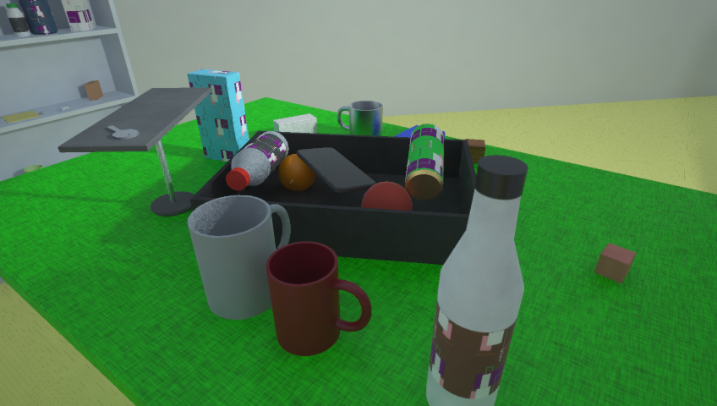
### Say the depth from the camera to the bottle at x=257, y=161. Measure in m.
0.594 metres.

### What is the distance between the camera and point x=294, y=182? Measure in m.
0.673 metres.

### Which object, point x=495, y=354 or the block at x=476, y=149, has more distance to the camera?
The block at x=476, y=149.

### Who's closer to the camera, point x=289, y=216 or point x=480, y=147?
Point x=289, y=216.

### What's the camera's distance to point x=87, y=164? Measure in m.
0.814 metres.

